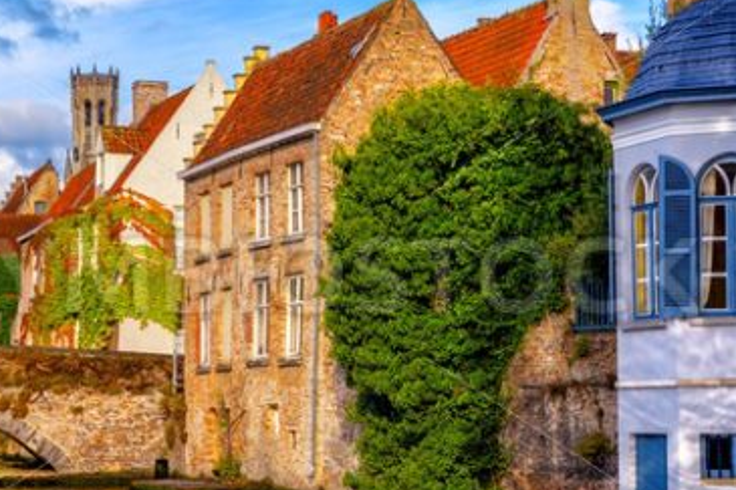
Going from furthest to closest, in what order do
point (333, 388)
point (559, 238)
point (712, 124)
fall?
point (333, 388), point (559, 238), point (712, 124)

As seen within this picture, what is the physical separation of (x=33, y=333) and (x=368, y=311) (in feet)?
84.1

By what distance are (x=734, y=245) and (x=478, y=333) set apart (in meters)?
6.89

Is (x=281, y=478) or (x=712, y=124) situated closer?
(x=712, y=124)

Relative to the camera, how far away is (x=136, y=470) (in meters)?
42.2

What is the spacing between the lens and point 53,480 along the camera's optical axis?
1638 inches

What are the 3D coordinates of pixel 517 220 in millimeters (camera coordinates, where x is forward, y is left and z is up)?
(27953, -2383, 386)

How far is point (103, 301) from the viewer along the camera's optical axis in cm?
4695

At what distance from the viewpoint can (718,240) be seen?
22082 mm

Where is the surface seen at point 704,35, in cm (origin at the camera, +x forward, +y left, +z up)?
(2244, -430, 268)

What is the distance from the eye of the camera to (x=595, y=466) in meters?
25.7

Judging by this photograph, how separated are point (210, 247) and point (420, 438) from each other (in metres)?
12.5

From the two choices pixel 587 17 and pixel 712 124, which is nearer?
pixel 712 124

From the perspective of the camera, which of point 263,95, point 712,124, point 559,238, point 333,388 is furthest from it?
point 263,95

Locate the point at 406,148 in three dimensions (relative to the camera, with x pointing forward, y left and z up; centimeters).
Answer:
(2902, -63, 161)

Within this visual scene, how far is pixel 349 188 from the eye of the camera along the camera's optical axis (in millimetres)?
30339

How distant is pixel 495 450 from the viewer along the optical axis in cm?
2808

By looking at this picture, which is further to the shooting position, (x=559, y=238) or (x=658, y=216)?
(x=559, y=238)

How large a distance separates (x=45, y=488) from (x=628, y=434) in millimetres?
20899

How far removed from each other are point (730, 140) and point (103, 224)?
28180 millimetres

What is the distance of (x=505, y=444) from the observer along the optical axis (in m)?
28.0

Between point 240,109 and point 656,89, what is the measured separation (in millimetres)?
19235

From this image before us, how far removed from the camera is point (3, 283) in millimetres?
63027
